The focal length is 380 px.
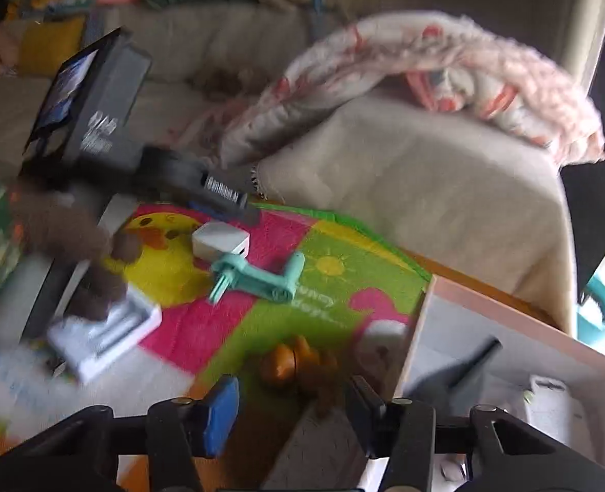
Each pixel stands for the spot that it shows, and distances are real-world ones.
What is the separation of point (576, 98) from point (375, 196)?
270 millimetres

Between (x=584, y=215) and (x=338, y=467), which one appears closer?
(x=338, y=467)

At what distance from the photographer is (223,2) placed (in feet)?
3.03

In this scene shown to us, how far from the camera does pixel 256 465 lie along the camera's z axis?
19.2 cm

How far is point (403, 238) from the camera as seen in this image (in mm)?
398

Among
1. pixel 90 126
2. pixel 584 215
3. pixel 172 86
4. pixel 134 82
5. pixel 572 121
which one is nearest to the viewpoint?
pixel 90 126

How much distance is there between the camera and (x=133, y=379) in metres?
0.22

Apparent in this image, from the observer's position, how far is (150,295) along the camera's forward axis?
0.932 feet

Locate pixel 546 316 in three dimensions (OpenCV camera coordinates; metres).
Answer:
(0.264, 0.067, 0.347)

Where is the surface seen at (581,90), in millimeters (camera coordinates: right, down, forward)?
(324, -193, 333)

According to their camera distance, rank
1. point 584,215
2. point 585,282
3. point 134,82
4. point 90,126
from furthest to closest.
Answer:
point 585,282 > point 584,215 > point 134,82 > point 90,126

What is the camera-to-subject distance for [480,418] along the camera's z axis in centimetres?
7.8

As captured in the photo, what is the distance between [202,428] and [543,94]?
0.42 m

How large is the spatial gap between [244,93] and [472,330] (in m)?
0.76

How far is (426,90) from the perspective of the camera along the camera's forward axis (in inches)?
13.79

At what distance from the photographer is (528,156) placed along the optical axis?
338mm

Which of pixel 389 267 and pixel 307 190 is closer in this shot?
pixel 389 267

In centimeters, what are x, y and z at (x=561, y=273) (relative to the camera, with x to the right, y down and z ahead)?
(25.8, 1.9, 31.8)

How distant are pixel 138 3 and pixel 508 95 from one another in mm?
1226

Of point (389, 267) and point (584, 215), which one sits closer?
point (389, 267)

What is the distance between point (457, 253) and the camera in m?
0.38

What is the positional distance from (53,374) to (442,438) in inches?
9.60

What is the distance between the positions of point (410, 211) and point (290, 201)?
0.13m
